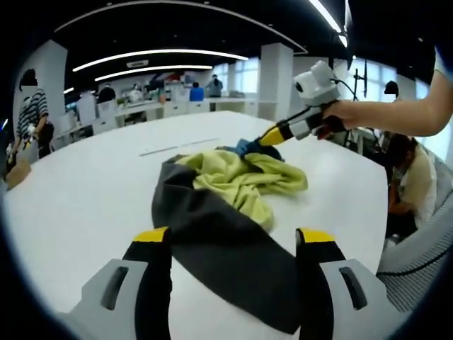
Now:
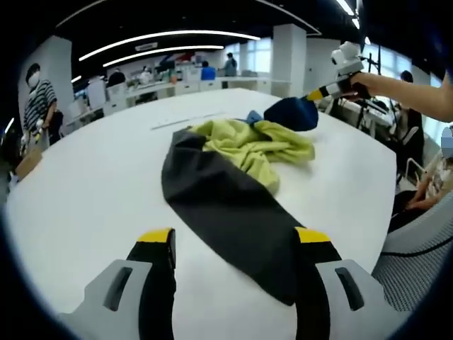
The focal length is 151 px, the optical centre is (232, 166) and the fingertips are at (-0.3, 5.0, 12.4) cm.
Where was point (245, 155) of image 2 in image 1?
[237, 190]
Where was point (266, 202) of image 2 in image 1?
[261, 240]
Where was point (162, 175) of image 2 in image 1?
[152, 207]
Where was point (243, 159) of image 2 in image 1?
[236, 194]
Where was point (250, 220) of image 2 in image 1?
[245, 259]
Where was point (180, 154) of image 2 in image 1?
[171, 190]
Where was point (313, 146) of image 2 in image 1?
[305, 177]
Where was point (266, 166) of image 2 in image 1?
[259, 202]
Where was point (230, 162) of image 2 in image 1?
[222, 200]
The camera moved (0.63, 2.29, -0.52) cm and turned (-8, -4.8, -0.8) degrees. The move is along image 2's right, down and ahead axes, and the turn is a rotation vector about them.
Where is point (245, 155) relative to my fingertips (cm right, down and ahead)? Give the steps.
In image 1: (237, 190)
Lens distortion: small
Corrected for the turn = (237, 190) rotated by (8, 4.8, 0.8) degrees = (249, 169)
Disparity in y = 169 - 155 = 14 px
Pixels from centre = 169 - 166 = 3 px
Depth = (focal length × move down - pixels from centre × move ahead) / disparity = (151 × 2.29 - 3 × (-0.52)) / 14 = (345.79 - (-1.56)) / 14 = 347.35 / 14 = 24.8 cm
Right of the camera ≈ 2.3 cm
Down from the camera ≈ -1.9 cm
Offset = (right, down, depth) - fingertips = (2.3, -1.9, 24.8) - (-0.3, 5.0, 12.4) = (2.6, -6.9, 12.4) cm
Would the fingertips close on that exact spot? no
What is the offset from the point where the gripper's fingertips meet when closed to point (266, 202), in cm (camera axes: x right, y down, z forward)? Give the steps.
In image 1: (261, 240)
Lens distortion: too large to triangulate
Depth by eye ≈ 18.3 cm
Right of the camera ≈ 4.3 cm
Down from the camera ≈ 4.6 cm
Offset = (right, down, depth) - fingertips = (4.3, 4.6, 18.3) - (-0.3, 5.0, 12.4) = (4.6, -0.4, 5.9) cm
Would the fingertips close on that exact spot? no
